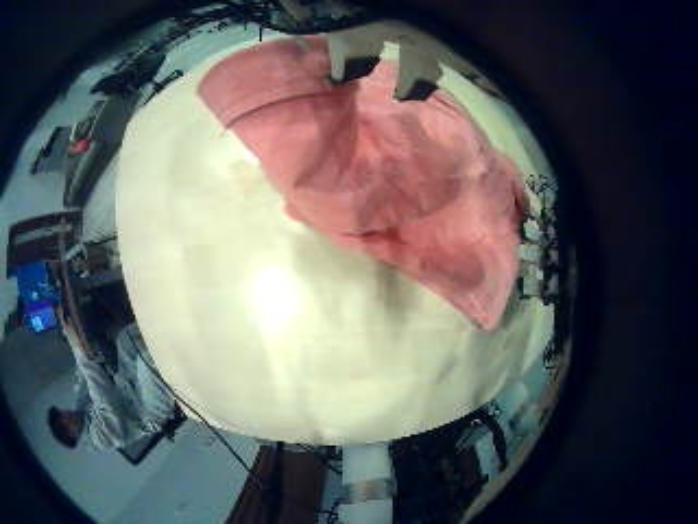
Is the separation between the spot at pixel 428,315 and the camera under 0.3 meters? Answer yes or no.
yes
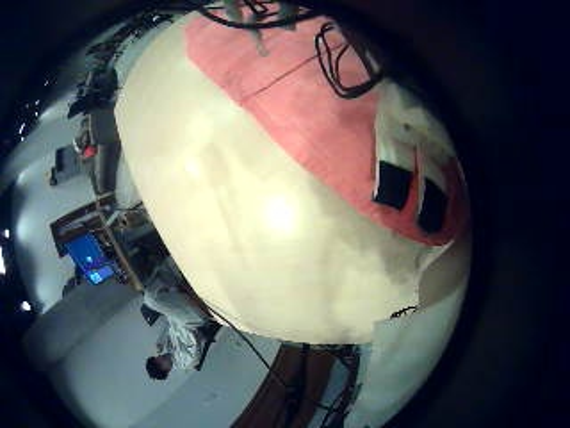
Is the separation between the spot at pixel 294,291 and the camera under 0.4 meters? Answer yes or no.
yes
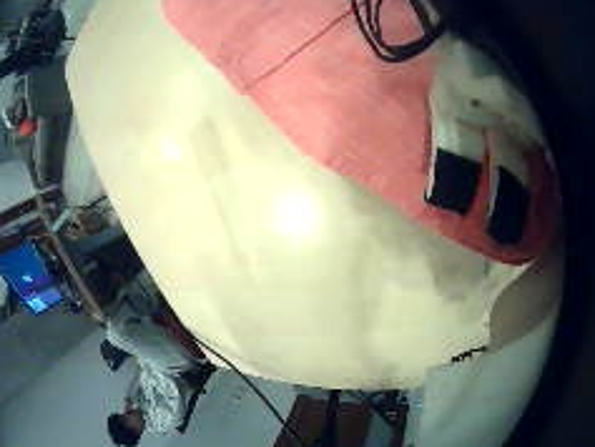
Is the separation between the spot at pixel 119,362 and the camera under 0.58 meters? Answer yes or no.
no
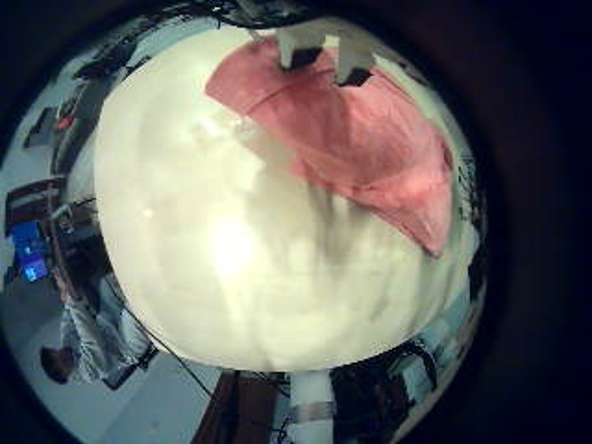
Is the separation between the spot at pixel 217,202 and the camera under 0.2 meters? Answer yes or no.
yes
